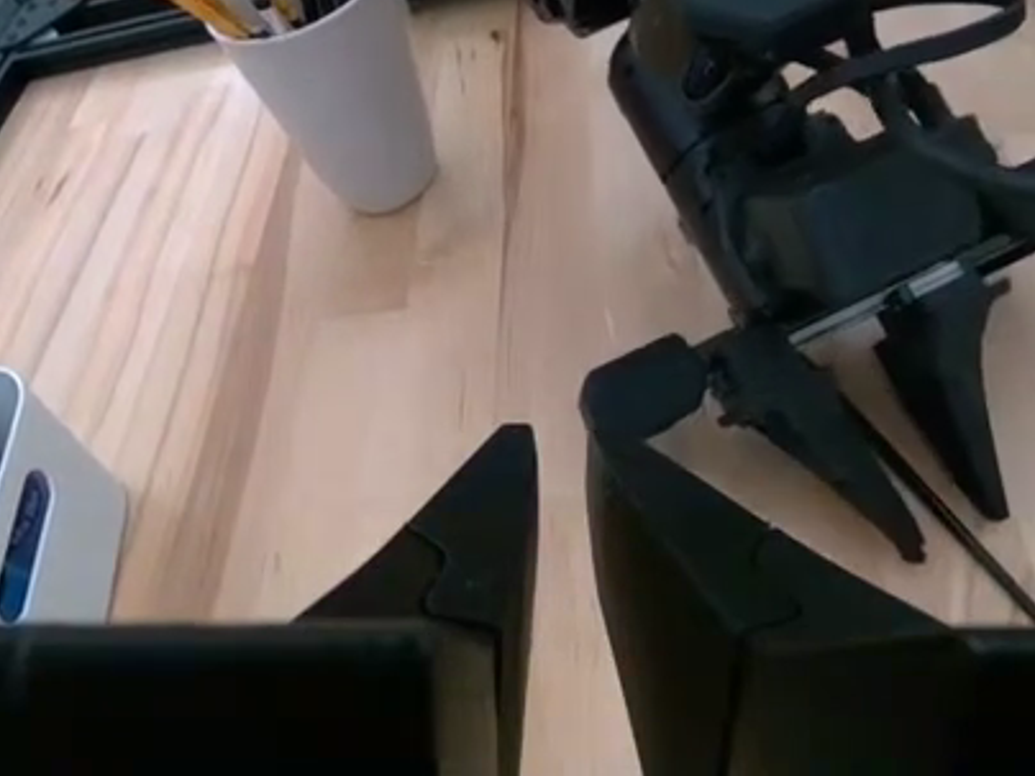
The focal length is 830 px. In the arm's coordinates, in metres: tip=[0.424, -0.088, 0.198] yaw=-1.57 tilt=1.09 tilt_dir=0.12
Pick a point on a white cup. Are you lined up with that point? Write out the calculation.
White cup: pixel (331, 72)
Where the gripper would land, going straight down: below the image
Error right in the image ≈ -0.104 m
Error up in the image ≈ 0.271 m
Image right, in the arm's axes = (cos(yaw), sin(yaw)) = (cos(-1.57), sin(-1.57)) = (0.001, -1.000)
Image up, in the arm's axes = (-sin(yaw), cos(yaw)) = (1.000, 0.001)
Move = error right · image right + error up · image up = -0.104 · (0.001, -1.000) + 0.271 · (1.000, 0.001) = (0.271, 0.104) m
Target = tip + move = (0.424, -0.088) + (0.271, 0.104) = (0.695, 0.016) m
Length of the move = √(0.271² + 0.104²) = 0.290 m
Lined up (within 0.02 m)? 0.290 ≥ 0.02, so no
